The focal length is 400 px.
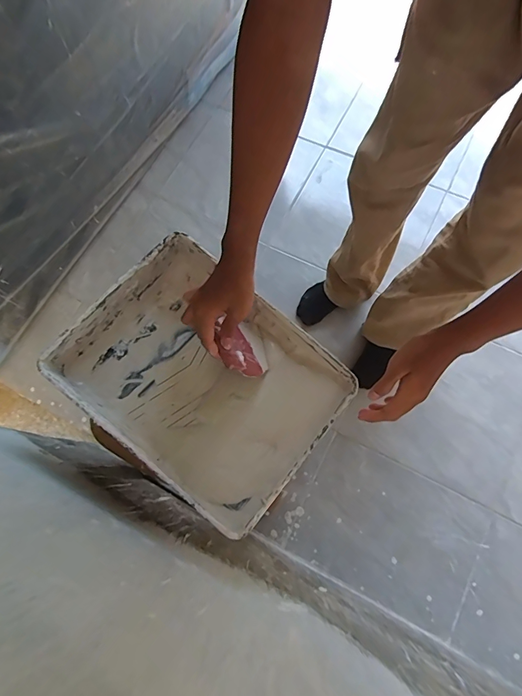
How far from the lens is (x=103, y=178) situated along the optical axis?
104.3cm

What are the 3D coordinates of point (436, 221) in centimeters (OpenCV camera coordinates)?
(50.9, -36.8, 116.5)

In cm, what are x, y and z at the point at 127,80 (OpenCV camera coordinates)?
(-30.7, -61.7, 92.2)

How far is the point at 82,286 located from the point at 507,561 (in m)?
1.28

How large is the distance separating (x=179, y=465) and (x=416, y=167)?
601 mm

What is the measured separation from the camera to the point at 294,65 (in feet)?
1.22

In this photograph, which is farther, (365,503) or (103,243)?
(103,243)

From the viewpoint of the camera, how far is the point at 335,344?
1.07m

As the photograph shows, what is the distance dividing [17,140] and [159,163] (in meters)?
0.58

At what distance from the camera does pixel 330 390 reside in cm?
58.4

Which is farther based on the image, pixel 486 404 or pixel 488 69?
pixel 486 404

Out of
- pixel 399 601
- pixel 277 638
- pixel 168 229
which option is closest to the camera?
pixel 277 638

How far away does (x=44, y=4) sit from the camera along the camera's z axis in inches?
25.30

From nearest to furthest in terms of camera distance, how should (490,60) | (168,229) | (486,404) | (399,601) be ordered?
(490,60) → (399,601) → (486,404) → (168,229)

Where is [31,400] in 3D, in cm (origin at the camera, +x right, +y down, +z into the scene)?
(-61.3, 14.0, 107.0)

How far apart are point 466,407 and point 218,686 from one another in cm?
91.3

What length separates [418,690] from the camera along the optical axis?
1.613 ft

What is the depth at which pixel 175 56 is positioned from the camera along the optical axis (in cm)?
104.5

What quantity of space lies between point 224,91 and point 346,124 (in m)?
0.41

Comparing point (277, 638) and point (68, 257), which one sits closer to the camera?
point (277, 638)

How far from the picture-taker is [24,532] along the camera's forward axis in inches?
13.49

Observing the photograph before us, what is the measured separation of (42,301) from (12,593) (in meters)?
0.98

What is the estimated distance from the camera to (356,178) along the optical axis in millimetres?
761
